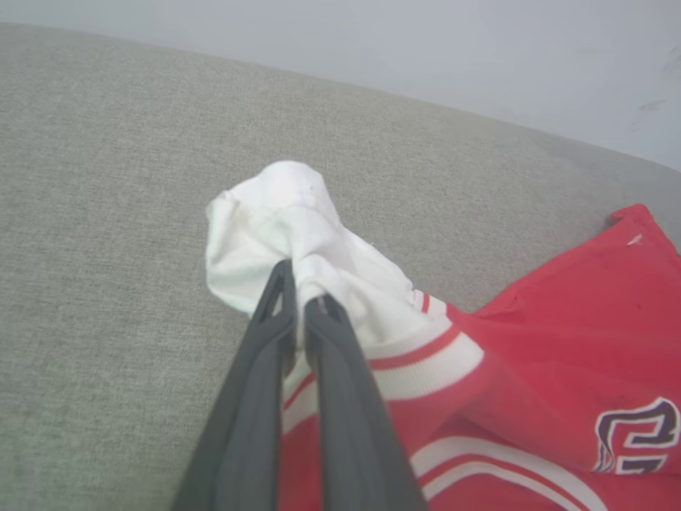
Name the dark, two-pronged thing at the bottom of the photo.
The gripper's fingers.
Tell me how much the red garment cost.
Can't tell from the photo.
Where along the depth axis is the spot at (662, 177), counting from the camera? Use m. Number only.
0.461
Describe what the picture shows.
A dark gripper is holding white fabric next to a red garment with white stripes on a grey textured surface.
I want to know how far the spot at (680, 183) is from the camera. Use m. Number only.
0.477
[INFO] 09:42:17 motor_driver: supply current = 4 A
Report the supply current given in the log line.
4 A
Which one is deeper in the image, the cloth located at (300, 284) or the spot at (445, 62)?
spot at (445, 62)
